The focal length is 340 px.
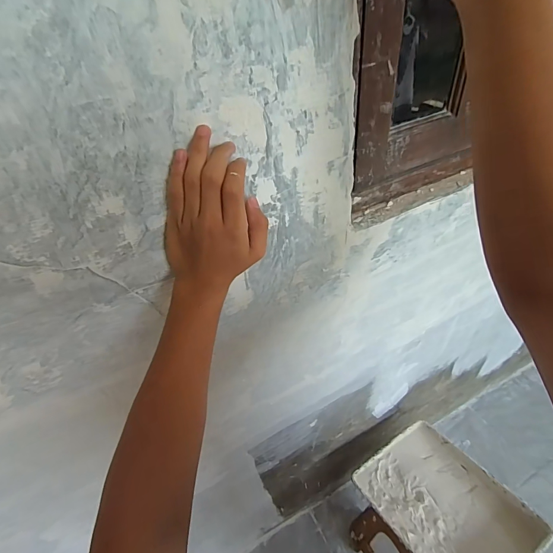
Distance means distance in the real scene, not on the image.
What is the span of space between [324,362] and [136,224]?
447 mm

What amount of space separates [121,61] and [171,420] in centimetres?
28.3

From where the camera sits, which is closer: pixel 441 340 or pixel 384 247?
pixel 384 247

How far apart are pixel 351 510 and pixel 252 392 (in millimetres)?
905

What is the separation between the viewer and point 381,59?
382 mm

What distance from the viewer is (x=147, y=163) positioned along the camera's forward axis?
29.9 centimetres

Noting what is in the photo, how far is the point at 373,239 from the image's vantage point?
493 millimetres

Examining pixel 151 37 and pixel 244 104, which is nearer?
pixel 151 37

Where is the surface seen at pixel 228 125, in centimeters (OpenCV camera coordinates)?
(-4.3, -13.6, 31.3)

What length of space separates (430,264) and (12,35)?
1.971ft

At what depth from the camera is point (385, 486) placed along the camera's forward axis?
0.85 m

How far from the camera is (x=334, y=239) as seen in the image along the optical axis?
455 millimetres

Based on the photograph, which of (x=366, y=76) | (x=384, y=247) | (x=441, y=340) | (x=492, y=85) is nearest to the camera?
(x=492, y=85)

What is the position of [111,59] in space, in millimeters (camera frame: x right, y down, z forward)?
(-117, -154, 248)

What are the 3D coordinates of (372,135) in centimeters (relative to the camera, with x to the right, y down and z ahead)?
(12.1, -17.6, 43.4)

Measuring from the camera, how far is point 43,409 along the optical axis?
1.294 ft

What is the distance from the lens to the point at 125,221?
31.7 centimetres

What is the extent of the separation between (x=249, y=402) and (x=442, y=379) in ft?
2.45

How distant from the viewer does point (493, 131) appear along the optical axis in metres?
0.24

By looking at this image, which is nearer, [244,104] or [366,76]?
[244,104]

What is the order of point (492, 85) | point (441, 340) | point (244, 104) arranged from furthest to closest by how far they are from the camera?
1. point (441, 340)
2. point (244, 104)
3. point (492, 85)

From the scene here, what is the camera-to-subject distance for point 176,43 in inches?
10.28

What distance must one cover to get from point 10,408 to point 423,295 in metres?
0.66
